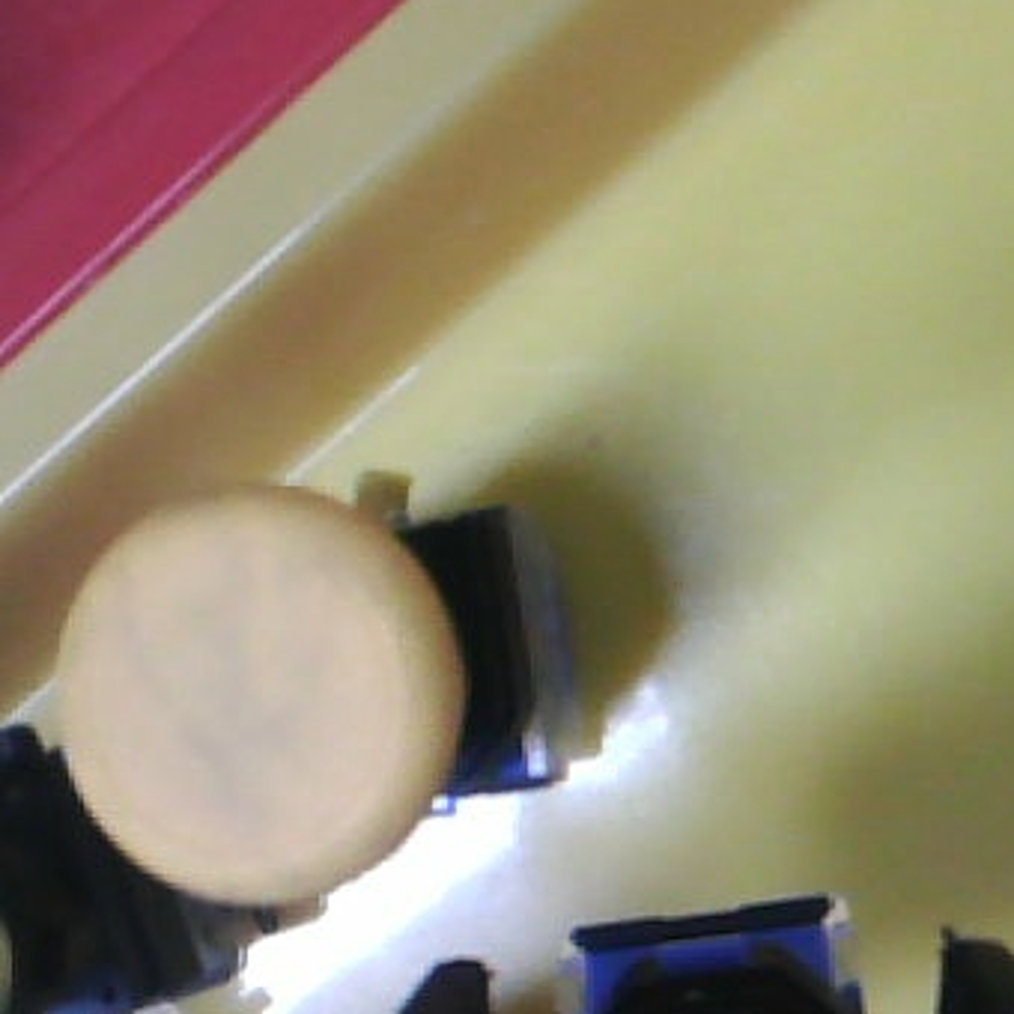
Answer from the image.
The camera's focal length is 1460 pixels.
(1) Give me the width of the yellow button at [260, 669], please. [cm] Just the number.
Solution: 3.8
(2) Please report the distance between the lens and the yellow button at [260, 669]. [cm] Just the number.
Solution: 13.8
